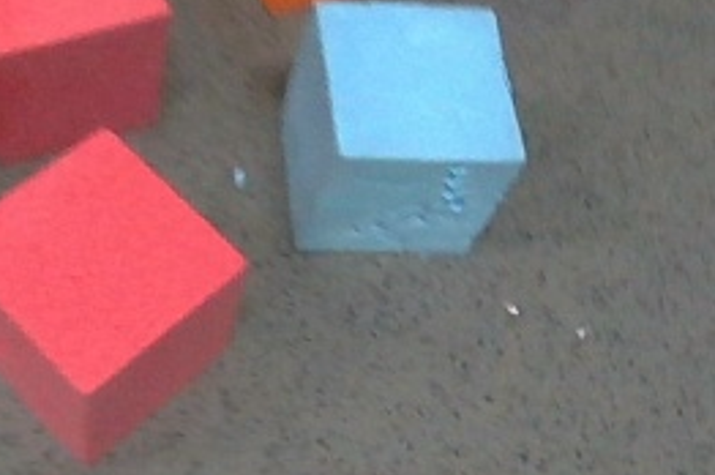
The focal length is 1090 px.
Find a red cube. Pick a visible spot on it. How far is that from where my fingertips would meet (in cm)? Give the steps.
Where the fingertips would meet: pixel (311, 457), depth ≈ 10.2 cm
Red cube: pixel (96, 290), depth ≈ 28.3 cm
Ahead = object depth - fingertip depth = 28.3 - 10.2 = 18.1 cm
Right of the fingertips ≈ -3.7 cm
Down from the fingertips ≈ -1.0 cm
Total distance = √(ahead² + right² + down²) = √(18.1² + (-3.7)² + (-1.0)²) = 18.5 cm
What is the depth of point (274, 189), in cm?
37.7
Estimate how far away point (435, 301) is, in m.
0.361
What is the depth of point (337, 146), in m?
0.317
